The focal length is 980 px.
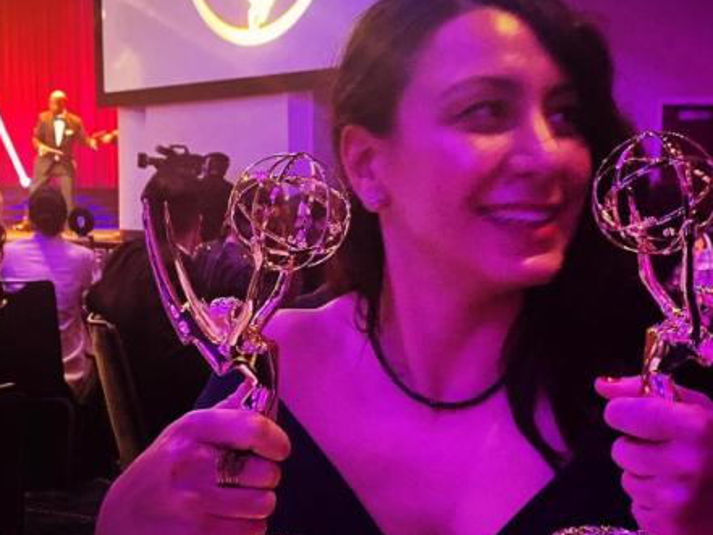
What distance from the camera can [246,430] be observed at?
0.64 m

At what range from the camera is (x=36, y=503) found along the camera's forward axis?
3.13 m

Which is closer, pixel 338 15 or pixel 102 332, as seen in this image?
pixel 102 332

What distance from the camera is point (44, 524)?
289 cm

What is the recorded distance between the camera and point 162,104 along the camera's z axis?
510cm

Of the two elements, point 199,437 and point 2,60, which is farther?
point 2,60

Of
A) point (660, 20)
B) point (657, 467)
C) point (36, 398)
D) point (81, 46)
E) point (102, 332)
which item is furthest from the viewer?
point (81, 46)

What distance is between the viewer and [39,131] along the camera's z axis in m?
8.24

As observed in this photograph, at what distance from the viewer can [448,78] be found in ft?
2.93

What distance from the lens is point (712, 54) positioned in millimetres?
5638

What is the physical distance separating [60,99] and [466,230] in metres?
8.05

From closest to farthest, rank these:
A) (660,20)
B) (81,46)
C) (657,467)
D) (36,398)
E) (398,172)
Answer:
(657,467) < (398,172) < (36,398) < (660,20) < (81,46)

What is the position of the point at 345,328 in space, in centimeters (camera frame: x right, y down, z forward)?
(-1, 7, 108)

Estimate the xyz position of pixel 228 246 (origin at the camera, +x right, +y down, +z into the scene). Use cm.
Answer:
(-27, -4, 204)

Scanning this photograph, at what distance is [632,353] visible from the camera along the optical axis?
105 cm

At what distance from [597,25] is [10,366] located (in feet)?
7.13

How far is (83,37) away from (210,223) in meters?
8.46

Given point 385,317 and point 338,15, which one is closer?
point 385,317

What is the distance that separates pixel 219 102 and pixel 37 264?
4.71ft

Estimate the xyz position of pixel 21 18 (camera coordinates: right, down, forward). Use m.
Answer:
(-3.59, -2.67, 10.48)

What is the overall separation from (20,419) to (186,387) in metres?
0.34

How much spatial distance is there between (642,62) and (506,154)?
511 cm

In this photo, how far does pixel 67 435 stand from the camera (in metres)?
2.85
